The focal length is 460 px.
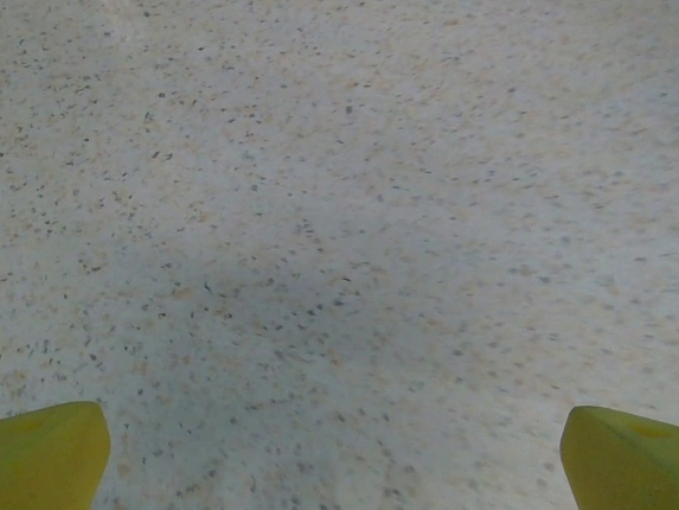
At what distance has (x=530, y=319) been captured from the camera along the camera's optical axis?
0.657 feet

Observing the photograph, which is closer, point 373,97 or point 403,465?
point 403,465

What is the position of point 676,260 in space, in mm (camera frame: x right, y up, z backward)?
(159, -3, -221)

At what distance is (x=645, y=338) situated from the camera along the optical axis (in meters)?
0.201

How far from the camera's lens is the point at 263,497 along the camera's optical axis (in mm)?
160

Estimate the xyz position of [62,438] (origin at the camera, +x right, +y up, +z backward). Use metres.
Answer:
(-0.048, -0.032, -0.078)

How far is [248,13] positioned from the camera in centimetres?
27.8

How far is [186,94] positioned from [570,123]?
21.0 centimetres

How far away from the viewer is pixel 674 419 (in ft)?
0.611

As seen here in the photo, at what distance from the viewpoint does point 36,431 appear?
75 millimetres

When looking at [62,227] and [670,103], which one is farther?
[670,103]

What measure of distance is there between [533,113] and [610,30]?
0.100m

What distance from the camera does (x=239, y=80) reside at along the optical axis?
0.826ft

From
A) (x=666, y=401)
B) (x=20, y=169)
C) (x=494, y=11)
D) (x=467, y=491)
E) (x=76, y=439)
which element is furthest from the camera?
(x=494, y=11)

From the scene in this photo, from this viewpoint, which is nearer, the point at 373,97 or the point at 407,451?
the point at 407,451

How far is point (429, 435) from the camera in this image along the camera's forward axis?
6.87 inches

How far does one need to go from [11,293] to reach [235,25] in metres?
0.190

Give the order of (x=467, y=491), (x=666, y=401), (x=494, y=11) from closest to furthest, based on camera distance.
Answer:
1. (x=467, y=491)
2. (x=666, y=401)
3. (x=494, y=11)

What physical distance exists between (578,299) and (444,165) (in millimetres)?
89

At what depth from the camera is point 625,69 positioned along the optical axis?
28.2 cm

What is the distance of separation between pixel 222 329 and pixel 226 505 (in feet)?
0.212

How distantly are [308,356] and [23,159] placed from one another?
168 mm

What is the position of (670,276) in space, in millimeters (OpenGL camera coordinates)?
(154, -10, -216)
